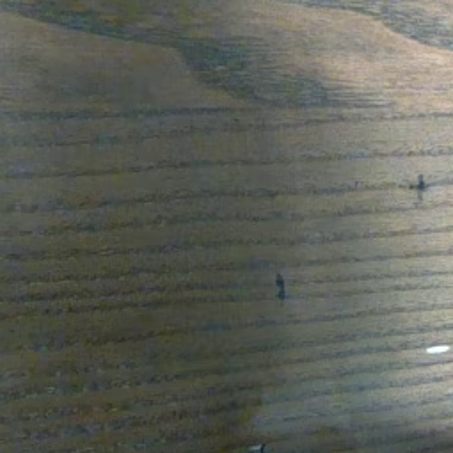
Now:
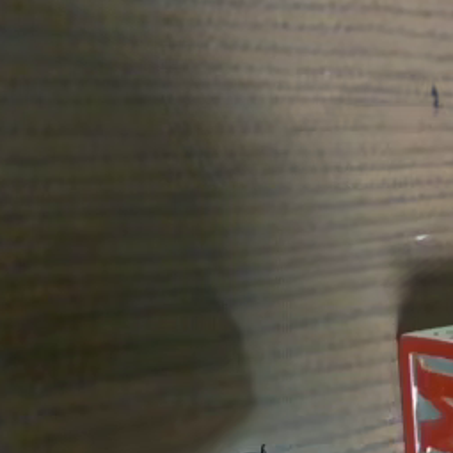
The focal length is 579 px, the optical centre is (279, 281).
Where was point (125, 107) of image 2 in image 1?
out of view
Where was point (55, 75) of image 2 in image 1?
out of view
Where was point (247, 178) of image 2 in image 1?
[35, 402]
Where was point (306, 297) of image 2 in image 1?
out of view
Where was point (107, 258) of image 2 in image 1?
out of view
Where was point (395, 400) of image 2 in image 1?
out of view
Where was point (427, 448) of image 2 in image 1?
out of view
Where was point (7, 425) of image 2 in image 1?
out of view
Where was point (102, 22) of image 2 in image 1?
out of view
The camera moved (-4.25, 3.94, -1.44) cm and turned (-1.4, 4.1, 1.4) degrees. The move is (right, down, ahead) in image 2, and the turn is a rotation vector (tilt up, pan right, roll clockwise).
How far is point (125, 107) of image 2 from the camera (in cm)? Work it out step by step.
In image 1: out of view, so can't triangulate
Depth: about 10.2 cm
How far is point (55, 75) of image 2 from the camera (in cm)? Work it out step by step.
In image 1: out of view, so can't triangulate
Depth: about 9.8 cm
